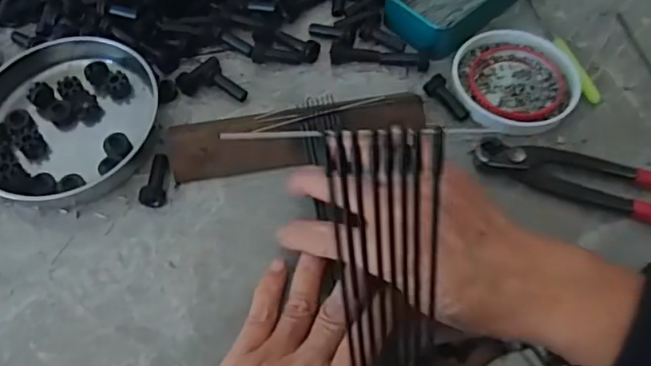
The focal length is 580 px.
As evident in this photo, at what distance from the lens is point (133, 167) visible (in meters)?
0.418

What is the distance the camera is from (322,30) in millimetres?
473

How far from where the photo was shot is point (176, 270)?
382 millimetres

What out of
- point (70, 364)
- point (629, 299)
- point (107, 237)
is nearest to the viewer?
point (629, 299)

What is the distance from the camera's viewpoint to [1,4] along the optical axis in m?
0.491

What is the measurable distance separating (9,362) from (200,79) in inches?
9.13

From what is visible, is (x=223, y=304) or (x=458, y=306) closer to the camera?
(x=458, y=306)

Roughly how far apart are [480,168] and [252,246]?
0.168 m

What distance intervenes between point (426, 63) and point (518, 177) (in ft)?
0.369

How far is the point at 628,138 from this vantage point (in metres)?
0.439

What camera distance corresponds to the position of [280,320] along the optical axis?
0.352 meters

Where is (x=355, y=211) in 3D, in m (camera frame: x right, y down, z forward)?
(0.016, 0.016, 0.351)

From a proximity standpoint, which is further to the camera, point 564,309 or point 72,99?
point 72,99

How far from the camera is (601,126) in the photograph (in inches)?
17.43

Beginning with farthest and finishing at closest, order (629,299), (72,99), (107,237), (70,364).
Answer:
(72,99), (107,237), (70,364), (629,299)

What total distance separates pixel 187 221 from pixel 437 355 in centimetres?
84.0

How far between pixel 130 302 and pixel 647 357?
28.1cm

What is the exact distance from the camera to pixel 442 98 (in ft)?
1.452

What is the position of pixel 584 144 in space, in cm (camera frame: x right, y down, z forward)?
(18.4, -3.0, 43.6)

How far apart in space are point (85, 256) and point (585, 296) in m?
0.297

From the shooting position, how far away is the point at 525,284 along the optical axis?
30.7cm

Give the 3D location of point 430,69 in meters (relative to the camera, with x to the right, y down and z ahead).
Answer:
(0.082, -0.091, 0.463)

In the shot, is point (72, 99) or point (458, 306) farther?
point (72, 99)
